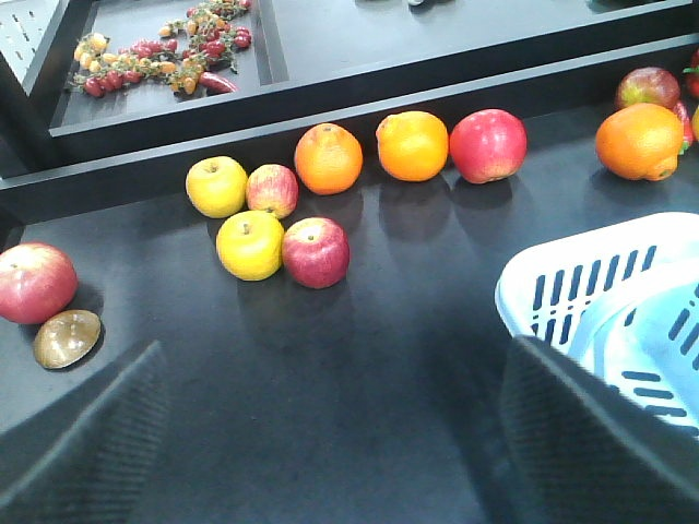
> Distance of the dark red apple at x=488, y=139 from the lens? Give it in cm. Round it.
That's 65 centimeters.
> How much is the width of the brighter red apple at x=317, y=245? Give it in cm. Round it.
About 8 centimeters.
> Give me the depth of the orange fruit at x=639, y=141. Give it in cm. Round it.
Looks like 62 centimeters.
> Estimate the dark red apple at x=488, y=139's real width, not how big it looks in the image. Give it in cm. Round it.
Maybe 9 centimeters.
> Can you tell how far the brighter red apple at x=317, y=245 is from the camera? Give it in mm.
Maybe 587 millimeters.
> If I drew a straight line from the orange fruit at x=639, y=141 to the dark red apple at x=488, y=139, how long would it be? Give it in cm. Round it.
17 centimeters
